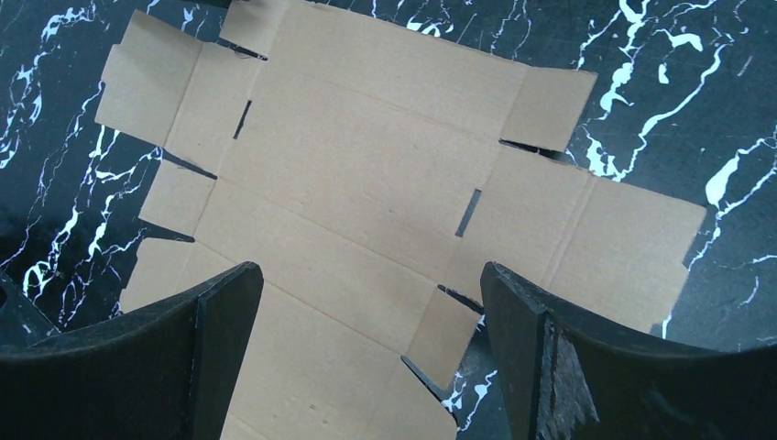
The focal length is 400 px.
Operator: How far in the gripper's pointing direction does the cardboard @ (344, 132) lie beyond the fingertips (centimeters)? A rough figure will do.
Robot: 13
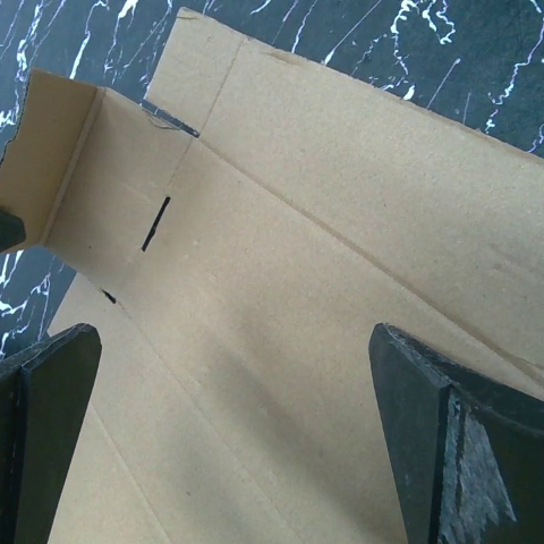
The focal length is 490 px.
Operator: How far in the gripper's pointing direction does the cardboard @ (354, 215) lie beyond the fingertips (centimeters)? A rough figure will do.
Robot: 4
